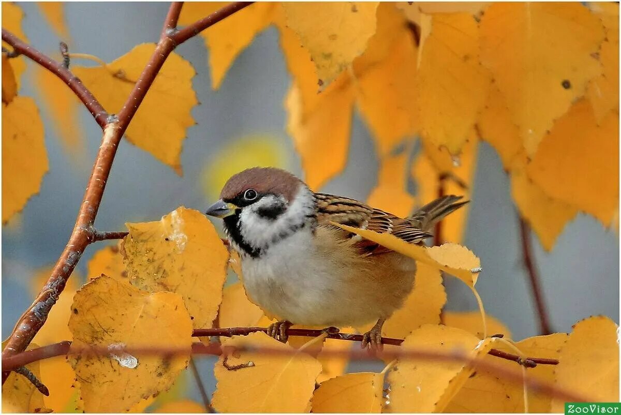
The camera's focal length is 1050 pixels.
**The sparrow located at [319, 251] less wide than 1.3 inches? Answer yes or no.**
No.

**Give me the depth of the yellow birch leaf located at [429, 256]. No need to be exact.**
12 inches.

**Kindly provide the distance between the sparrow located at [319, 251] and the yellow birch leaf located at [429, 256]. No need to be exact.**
6 inches.

